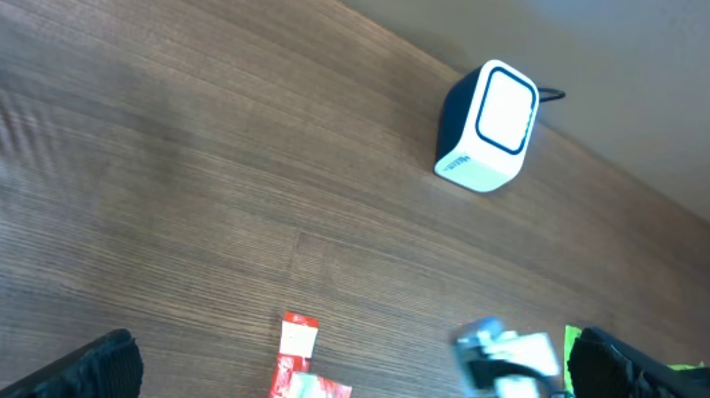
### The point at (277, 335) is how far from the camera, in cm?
~36 cm

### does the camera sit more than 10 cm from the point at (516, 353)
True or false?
true

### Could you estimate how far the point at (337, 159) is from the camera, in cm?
~44 cm

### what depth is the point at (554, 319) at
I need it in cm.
~52 cm

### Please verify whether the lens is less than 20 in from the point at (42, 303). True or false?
true

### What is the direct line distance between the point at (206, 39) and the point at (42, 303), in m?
~0.26 m

